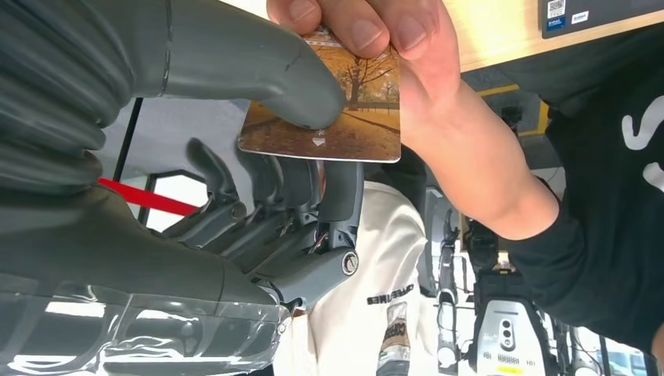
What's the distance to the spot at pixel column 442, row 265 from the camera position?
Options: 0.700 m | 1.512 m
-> 1.512 m
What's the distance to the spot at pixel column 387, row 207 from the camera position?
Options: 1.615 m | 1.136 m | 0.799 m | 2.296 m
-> 0.799 m
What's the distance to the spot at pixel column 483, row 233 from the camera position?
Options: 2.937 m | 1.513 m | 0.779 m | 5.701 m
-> 1.513 m
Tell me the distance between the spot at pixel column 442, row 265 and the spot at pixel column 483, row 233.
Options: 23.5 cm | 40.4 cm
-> 23.5 cm
